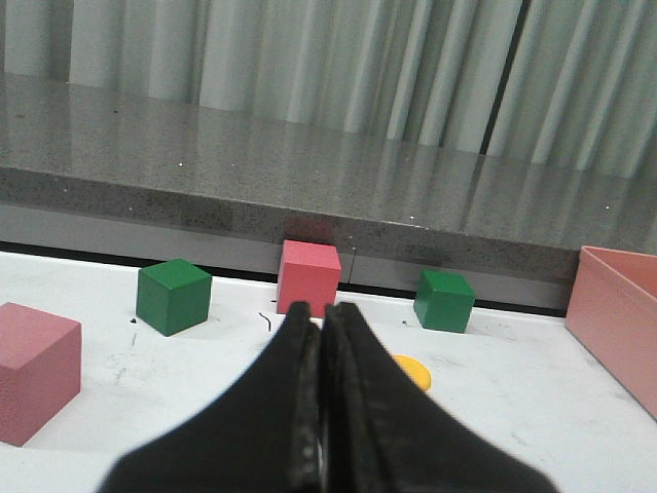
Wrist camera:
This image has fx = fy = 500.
Where along the depth axis is point (x=335, y=26), counting from the camera, in cm? Leave out the unit. -> 110.7
What's the range from the camera to point (x=514, y=134), in cm? Leave out the unit. -> 121.9
how far away is point (x=370, y=412) from the camera in this shot
Use cm. Leave out the unit. -> 7.4
Tell me the distance from the viewpoint to point (x=605, y=155). Use cm. Leave out the unit. -> 127.8
Estimate the true distance between point (x=467, y=79) and point (x=605, y=155). Use cm. Leave out the unit. -> 42.5
What's the distance from my viewpoint to point (x=467, y=79), in cm? Leave out the unit. -> 116.3
What's the camera depth reading for point (x=320, y=26), in cm? Leave out the unit. -> 108.0
Point (x=107, y=324) — depth, in cm? Leave out the unit. -> 46.3
